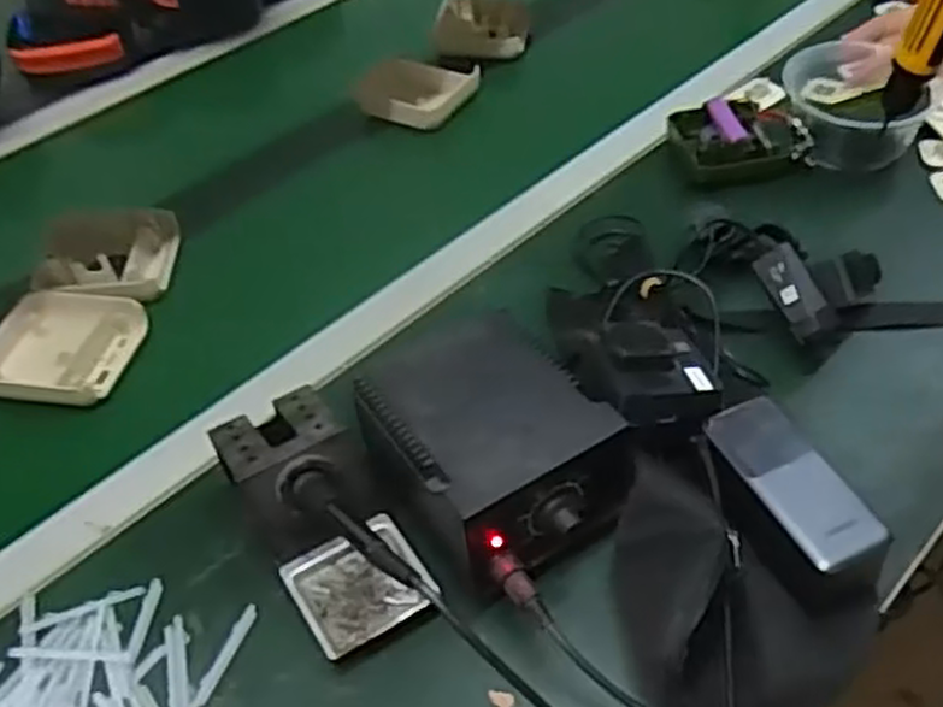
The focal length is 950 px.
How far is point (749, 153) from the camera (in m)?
0.831
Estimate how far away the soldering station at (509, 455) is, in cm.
58.0
